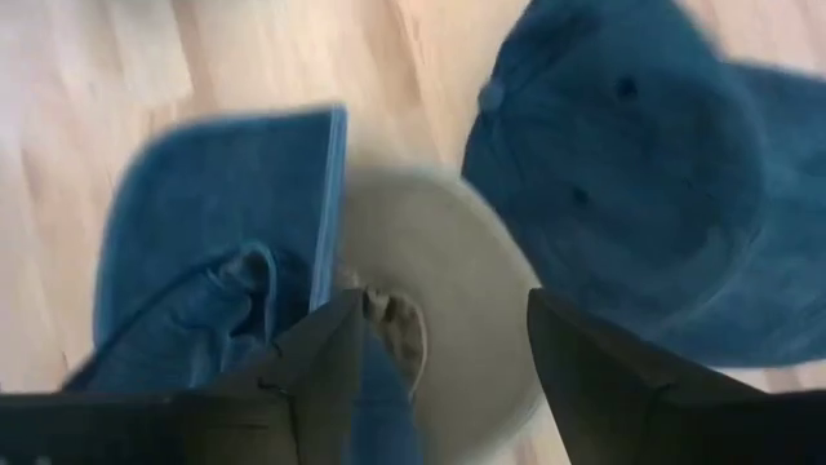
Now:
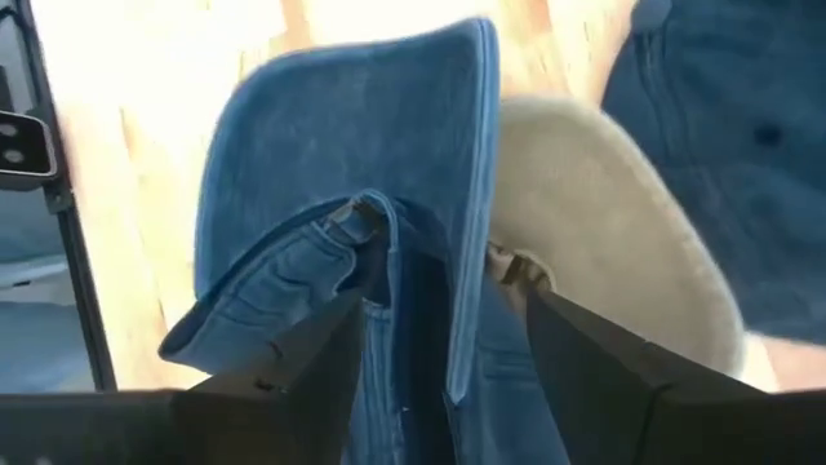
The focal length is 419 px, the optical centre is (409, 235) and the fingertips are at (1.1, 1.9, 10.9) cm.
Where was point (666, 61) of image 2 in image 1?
[507, 135]
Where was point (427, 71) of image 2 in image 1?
[308, 142]
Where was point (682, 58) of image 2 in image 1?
[517, 134]
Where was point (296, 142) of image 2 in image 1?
[195, 200]
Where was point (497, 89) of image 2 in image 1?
[345, 168]
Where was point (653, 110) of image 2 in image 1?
[501, 173]
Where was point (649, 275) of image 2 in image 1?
[498, 311]
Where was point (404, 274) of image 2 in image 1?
[280, 318]
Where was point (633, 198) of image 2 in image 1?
[485, 246]
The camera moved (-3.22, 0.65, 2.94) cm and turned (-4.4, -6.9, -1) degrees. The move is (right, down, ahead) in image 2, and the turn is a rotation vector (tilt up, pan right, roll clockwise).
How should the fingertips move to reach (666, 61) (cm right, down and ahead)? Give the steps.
Same point in image 1: (507, 135)
Lens distortion: small
Without the rotation = (507, 135) rotated by (4.4, 6.9, 1) degrees = (567, 98)
Disparity in x = 567 - 666 = -99 px
Pixels from centre = 567 - 409 = 158 px
Depth = (focal length · move right - pixels from centre · move ahead) / disparity = (419 · (-3.22) - 158 · 2.94) / (-99) = (-1349.18 - 464.52) / (-99) = -1813.7 / (-99) = 18.3 cm
Right of the camera ≈ 11.4 cm
Down from the camera ≈ -7.7 cm
From the fingertips = (right, down, depth) - fingertips = (11.4, -7.7, 18.3) - (1.1, 1.9, 10.9) = (10.3, -9.6, 7.4) cm
Between the fingers? no
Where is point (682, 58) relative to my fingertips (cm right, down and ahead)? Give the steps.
Same point in image 1: (517, 134)
Lens distortion: small
Without the rotation = (517, 134) rotated by (4.4, 6.9, 1) degrees = (578, 97)
Disparity in x = 578 - 682 = -104 px
Pixels from centre = 578 - 409 = 169 px
Depth = (focal length · move right - pixels from centre · move ahead) / disparity = (419 · (-3.22) - 169 · 2.94) / (-104) = (-1349.18 - 496.86) / (-104) = -1846.04 / (-104) = 17.8 cm
Right of the camera ≈ 11.8 cm
Down from the camera ≈ -7.6 cm
From the fingertips = (right, down, depth) - fingertips = (11.8, -7.6, 17.8) - (1.1, 1.9, 10.9) = (10.7, -9.5, 6.9) cm
Between the fingers? no
